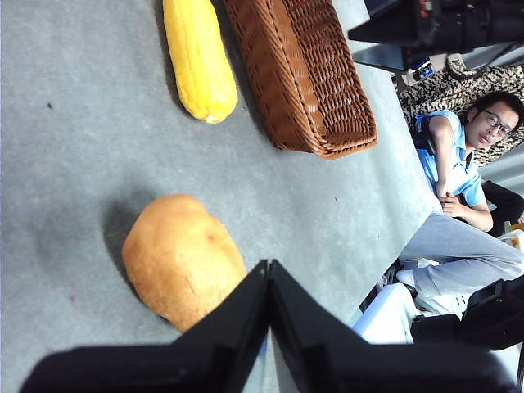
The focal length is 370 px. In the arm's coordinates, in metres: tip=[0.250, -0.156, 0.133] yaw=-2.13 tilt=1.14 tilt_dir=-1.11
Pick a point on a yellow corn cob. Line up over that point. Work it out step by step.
Yellow corn cob: pixel (206, 86)
Spot straight below the gripper: (99, 321)
Gap right in the image ~ 0.021 m
Gap up in the image ~ 0.166 m
Image right, in the arm's axes = (cos(yaw), sin(yaw)) = (cos(-2.13), sin(-2.13)) = (-0.531, -0.848)
Image up, in the arm's axes = (-sin(yaw), cos(yaw)) = (0.848, -0.531)
Move = gap right * image right + gap up * image up = 0.021 * (-0.531, -0.848) + 0.166 * (0.848, -0.531) = (0.130, -0.106) m
Goal = tip + move = (0.250, -0.156) + (0.130, -0.106) = (0.380, -0.262) m
Distance to move = sqrt(0.130**2 + (-0.106)**2) = 0.168 m
Lined up to begin with (within 0.02 m)? 0.168 >= 0.02, so no
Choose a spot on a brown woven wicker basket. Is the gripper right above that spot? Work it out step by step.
Brown woven wicker basket: pixel (297, 114)
Spot straight below the gripper: (99, 321)
Gap right in the image ~ 0.108 m
Gap up in the image ~ 0.187 m
Image right, in the arm's axes = (cos(yaw), sin(yaw)) = (cos(-2.13), sin(-2.13)) = (-0.531, -0.848)
Image up, in the arm's axes = (-sin(yaw), cos(yaw)) = (0.848, -0.531)
Move = gap right * image right + gap up * image up = 0.108 * (-0.531, -0.848) + 0.187 * (0.848, -0.531) = (0.101, -0.191) m
Goal = tip + move = (0.250, -0.156) + (0.101, -0.191) = (0.351, -0.347) m
Distance to move = sqrt(0.101**2 + (-0.191)**2) = 0.216 m
Lined up (within 0.02 m)? 0.216 >= 0.02, so no
